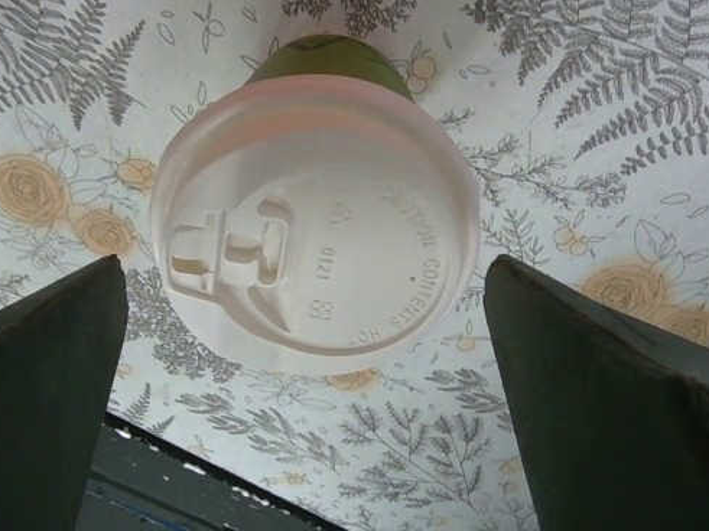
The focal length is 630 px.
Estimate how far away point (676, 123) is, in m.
0.259
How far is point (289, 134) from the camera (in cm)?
14.5
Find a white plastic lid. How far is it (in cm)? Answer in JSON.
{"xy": [316, 205], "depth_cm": 15.2}
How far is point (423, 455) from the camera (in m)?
0.367
